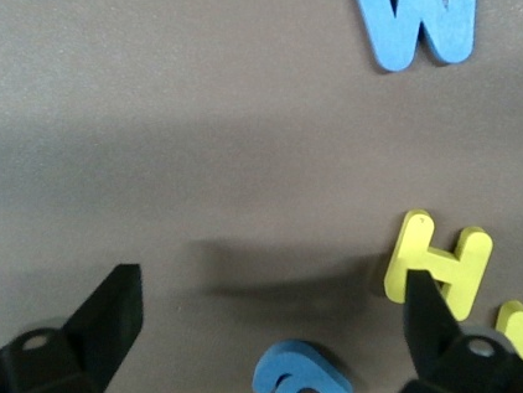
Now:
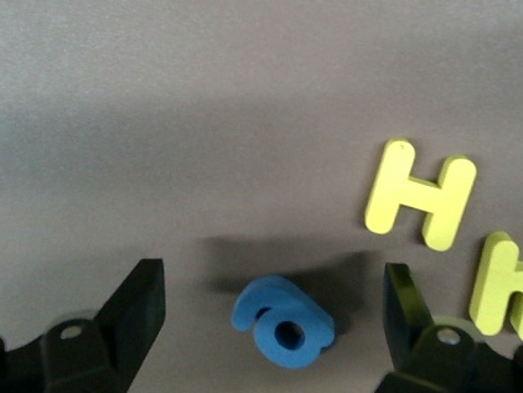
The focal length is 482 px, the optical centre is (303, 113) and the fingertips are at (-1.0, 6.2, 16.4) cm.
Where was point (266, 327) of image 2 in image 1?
out of view
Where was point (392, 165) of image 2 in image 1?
[412, 236]
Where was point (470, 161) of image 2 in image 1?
[486, 233]
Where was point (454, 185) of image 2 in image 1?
[471, 256]
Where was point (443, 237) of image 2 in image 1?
[460, 306]
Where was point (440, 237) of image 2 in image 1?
[457, 306]
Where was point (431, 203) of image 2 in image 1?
[450, 274]
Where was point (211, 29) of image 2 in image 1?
[234, 94]
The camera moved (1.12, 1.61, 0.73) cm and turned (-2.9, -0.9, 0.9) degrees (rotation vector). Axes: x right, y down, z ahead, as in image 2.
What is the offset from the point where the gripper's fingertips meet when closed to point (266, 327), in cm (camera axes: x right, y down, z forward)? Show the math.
In image 1: out of view, so can't triangulate
Depth ≈ 16.4 cm
Right of the camera = (x − centre x) × depth / focal length = (266 − 303) × 16.4 / 482 = -1.3 cm
Down from the camera = (y − centre y) × depth / focal length = (327 − 113) × 16.4 / 482 = 7.3 cm
Offset = (right, down, depth) − fingertips = (-1.3, 7.3, 16.4) − (-1.0, 6.2, 16.4) = (-0.3, 1.1, 0.0) cm
If I closed now, would that point be between the fingertips? maybe
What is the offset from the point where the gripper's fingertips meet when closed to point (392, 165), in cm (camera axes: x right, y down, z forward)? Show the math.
In image 1: (412, 236)
Lens distortion: small
With the camera's turn undone = (412, 236) rotated by (2.9, 0.9, -0.9) degrees = (420, 209)
Shift in y = 209 − 165 = 44 px
Pixels from centre = 209 − 113 = 96 px
Depth = (focal length × move down − pixels from centre × move ahead) / shift = (482 × 1.61 − 96 × 0.73) / 44 = (776.02 − 70.08) / 44 = 705.94 / 44 = 16.0 cm
Right of the camera = (x − centre x) × depth / focal length = (392 − 303) × 16.0 / 482 = 3.0 cm
Down from the camera = (y − centre y) × depth / focal length = (165 − 113) × 16.0 / 482 = 1.7 cm
Offset = (right, down, depth) − fingertips = (3.0, 1.7, 16.0) − (-1.0, 6.2, 16.4) = (4.0, -4.5, -0.4) cm
If I closed now, would that point be between the fingertips? no
